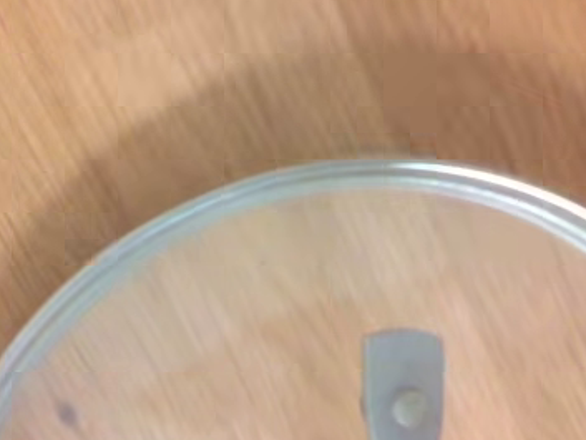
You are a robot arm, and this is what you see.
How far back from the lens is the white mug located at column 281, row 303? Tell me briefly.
I can't find the white mug in this picture.

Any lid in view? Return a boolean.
True

